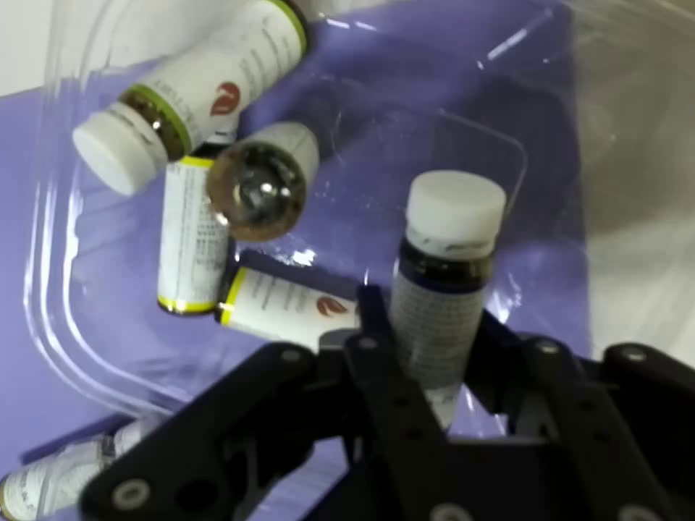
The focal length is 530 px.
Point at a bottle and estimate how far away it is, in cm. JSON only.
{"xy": [455, 210], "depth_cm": 12.0}
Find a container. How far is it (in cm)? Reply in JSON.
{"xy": [590, 100], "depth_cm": 18.8}
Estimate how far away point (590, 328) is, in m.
0.218
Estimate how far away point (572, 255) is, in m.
0.208
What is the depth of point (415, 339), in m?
0.133
